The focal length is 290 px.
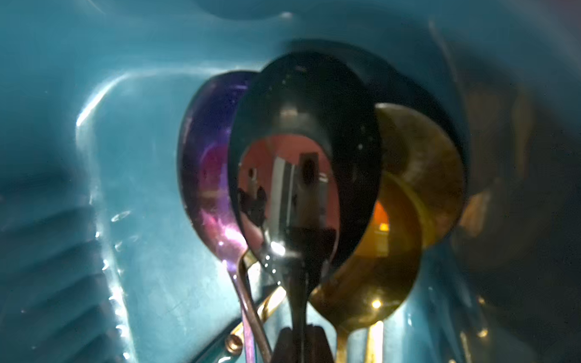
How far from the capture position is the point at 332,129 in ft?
0.250

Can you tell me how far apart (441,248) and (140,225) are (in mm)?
122

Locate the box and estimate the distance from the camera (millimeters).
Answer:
(29, 109), 96 millimeters

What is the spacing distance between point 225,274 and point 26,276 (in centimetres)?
7.4

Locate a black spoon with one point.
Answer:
(304, 117)

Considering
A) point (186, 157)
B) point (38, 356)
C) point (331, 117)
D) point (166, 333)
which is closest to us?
point (331, 117)

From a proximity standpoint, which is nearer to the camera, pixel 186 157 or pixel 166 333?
pixel 186 157

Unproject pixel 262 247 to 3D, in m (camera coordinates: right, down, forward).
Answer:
(-0.008, 0.018, 0.084)

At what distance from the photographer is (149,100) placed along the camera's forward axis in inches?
4.18

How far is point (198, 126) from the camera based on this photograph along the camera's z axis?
94 mm

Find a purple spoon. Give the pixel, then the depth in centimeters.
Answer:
(207,162), 9.5 centimeters

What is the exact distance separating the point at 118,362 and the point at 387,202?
161 mm

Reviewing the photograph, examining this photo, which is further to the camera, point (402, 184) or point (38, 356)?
point (38, 356)

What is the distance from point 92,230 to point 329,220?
0.115 meters

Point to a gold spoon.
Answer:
(375,281)

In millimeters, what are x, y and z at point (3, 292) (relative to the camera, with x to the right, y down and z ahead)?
(-104, 38, 108)

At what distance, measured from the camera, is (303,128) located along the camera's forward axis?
0.249 ft

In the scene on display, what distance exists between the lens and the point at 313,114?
0.076 meters

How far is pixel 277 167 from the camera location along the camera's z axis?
7.9cm

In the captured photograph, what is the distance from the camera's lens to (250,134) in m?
0.080

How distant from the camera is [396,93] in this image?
87 mm
